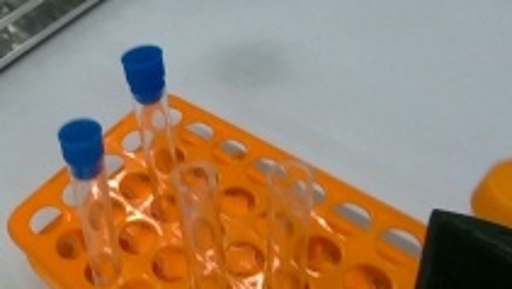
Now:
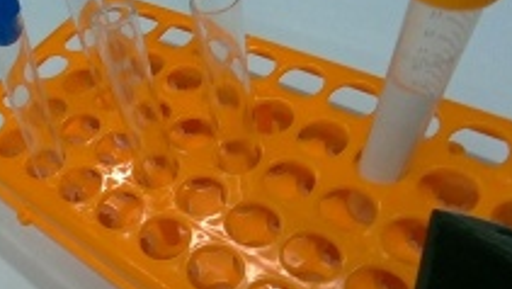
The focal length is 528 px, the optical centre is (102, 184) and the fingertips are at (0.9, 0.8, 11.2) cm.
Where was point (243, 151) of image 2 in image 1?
[293, 285]
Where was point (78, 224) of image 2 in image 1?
out of view
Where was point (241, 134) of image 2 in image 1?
[292, 270]
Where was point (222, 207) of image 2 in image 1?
out of view
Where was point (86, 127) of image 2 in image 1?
[141, 233]
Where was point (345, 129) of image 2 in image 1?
[390, 277]
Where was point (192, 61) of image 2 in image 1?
[247, 181]
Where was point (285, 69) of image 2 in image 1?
[336, 201]
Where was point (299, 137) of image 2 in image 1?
[346, 278]
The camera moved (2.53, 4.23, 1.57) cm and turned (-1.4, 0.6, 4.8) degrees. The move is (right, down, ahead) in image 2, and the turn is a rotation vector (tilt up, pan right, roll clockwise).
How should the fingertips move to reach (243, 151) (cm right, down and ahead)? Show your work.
Same point in image 1: (293, 285)
Lens distortion: small
Corrected for the turn = (293, 285) rotated by (1.4, -0.6, -4.8) degrees = (293, 255)
Disparity in y = 255 - 151 = 104 px
Pixels from centre = 255 - 184 = 71 px
Depth = (focal length * move down - pixels from centre * move ahead) / disparity = (528 * 4.23 - 71 * 1.57) / 104 = (2233.44 - 111.47) / 104 = 2121.97 / 104 = 20.4 cm
Right of the camera = (x - centre x) * depth / focal length = (243 - 102) * 20.4 / 528 = 5.4 cm
Down from the camera = (y - centre y) * depth / focal length = (151 - 184) * 20.4 / 528 = -1.3 cm
Offset = (right, down, depth) - fingertips = (5.4, -1.3, 20.4) - (0.9, 0.8, 11.2) = (4.5, -2.1, 9.2) cm
Would the fingertips close on that exact spot? no
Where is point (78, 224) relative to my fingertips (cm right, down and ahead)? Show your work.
Same point in image 1: out of view, so can't triangulate
Estimated depth ~ 20.2 cm
Right of the camera = (x - centre x) * depth / focal length = (78 - 102) * 20.2 / 528 = -0.9 cm
Down from the camera = (y - centre y) * depth / focal length = (224 - 184) * 20.2 / 528 = 1.5 cm
Offset = (right, down, depth) - fingertips = (-0.9, 1.5, 20.2) - (0.9, 0.8, 11.2) = (-1.8, 0.7, 9.0) cm
Would the fingertips close on that exact spot? no
